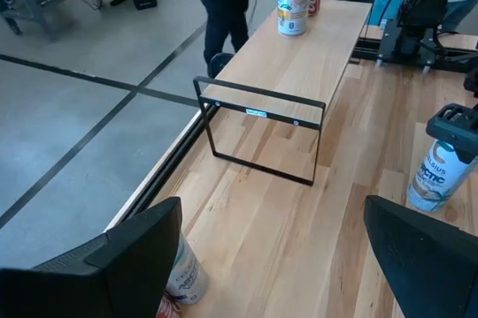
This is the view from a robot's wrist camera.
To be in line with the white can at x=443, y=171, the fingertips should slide 24.9 cm to the right.
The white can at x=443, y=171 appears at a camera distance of 37.8 cm.
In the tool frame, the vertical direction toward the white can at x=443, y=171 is down.
